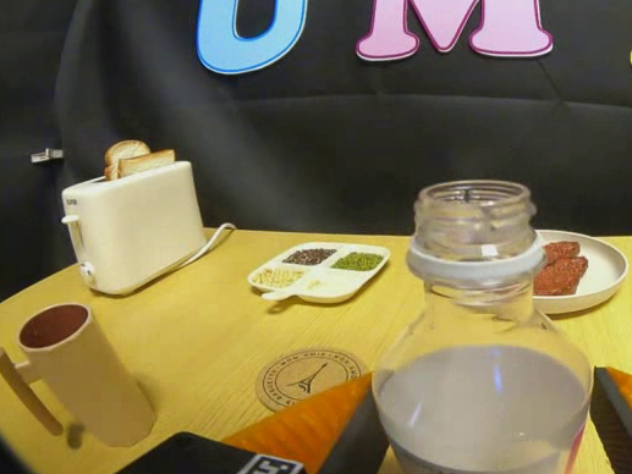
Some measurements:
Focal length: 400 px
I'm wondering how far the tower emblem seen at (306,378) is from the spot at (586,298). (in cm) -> 26.3 centimeters
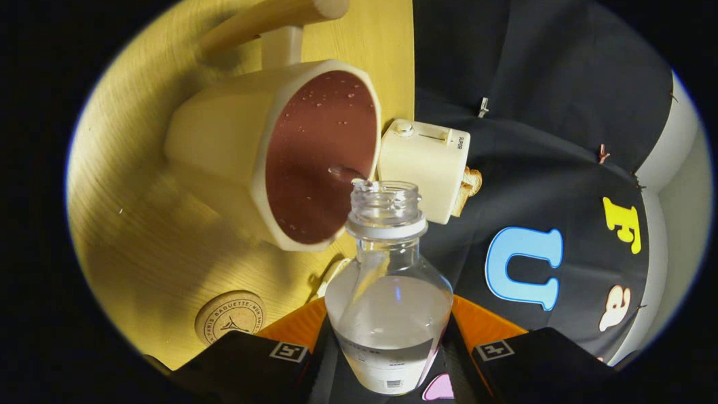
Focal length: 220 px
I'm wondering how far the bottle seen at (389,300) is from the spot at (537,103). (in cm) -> 110.4 centimeters
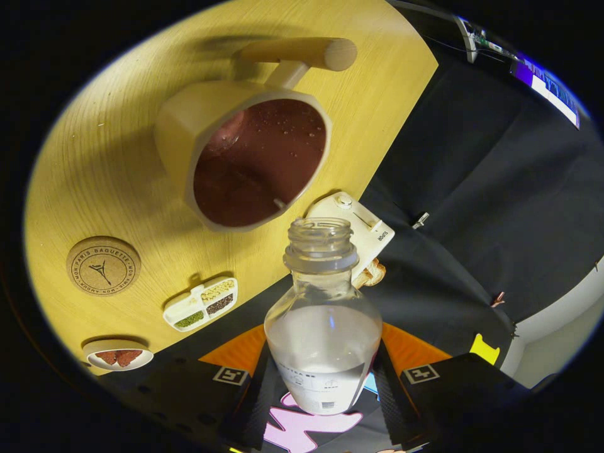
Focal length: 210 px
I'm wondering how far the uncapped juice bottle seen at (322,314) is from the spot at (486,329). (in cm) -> 122.9 centimeters
